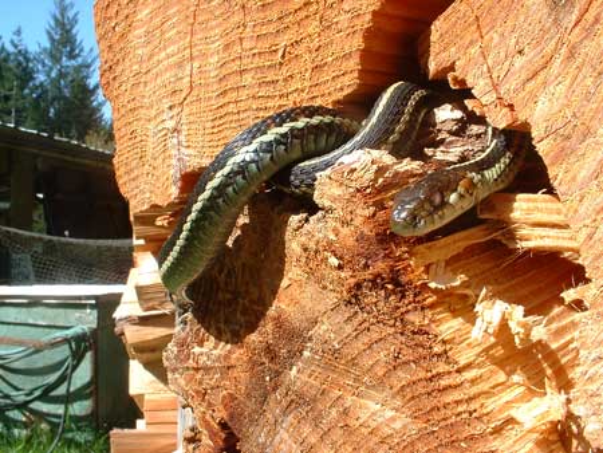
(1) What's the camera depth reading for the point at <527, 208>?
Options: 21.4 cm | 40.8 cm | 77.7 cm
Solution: 40.8 cm
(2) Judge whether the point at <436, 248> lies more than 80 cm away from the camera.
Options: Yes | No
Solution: No
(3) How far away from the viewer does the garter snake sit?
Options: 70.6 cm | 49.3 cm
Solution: 49.3 cm
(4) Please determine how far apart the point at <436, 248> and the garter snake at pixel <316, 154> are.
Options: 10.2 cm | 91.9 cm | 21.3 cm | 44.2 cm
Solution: 10.2 cm
